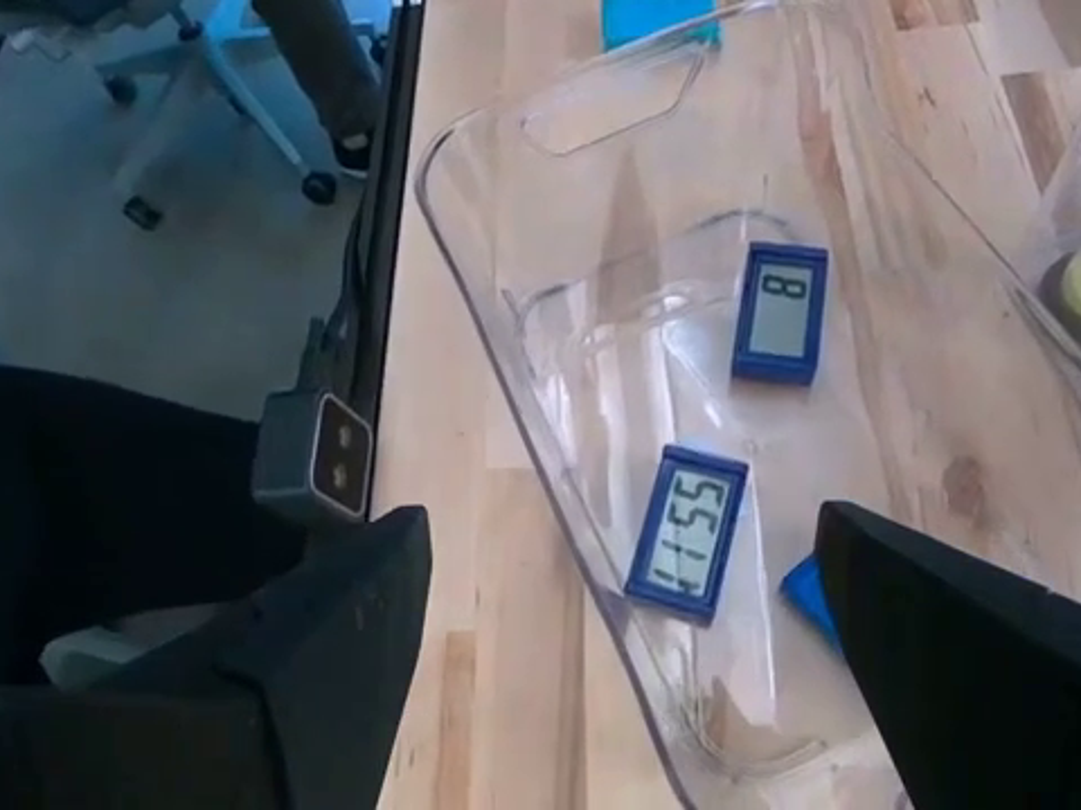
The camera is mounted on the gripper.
the blue rectangle @ (685, 606) max extent - 6 cm
width (the blue rectangle @ (685, 606)) - 3 cm
true distance the small blue block @ (802, 592) to the blue rectangle @ (685, 606) - 4 cm
